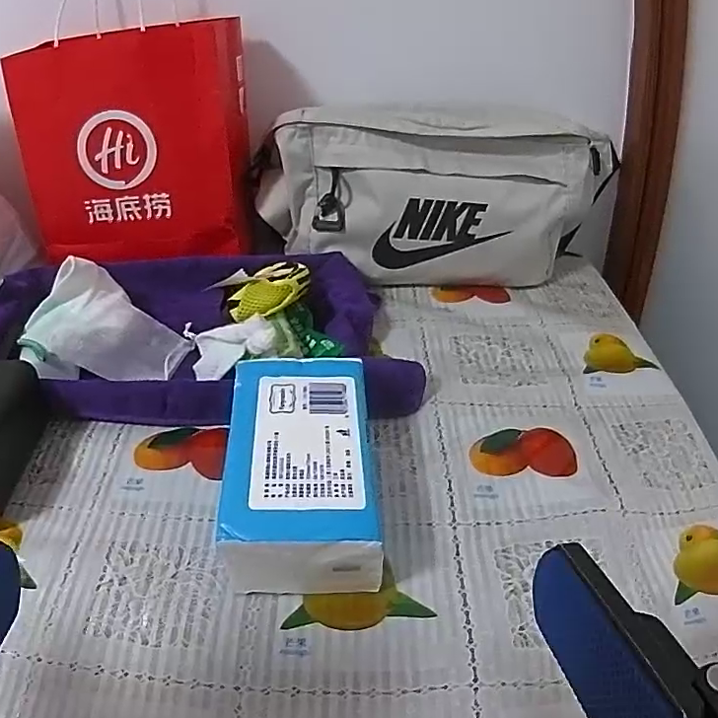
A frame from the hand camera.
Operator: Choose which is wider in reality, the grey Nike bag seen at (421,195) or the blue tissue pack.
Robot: the grey Nike bag
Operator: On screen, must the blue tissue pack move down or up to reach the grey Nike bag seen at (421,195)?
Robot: up
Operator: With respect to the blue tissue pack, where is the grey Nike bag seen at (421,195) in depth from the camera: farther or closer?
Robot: farther
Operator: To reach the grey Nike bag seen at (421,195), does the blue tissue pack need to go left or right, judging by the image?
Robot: right
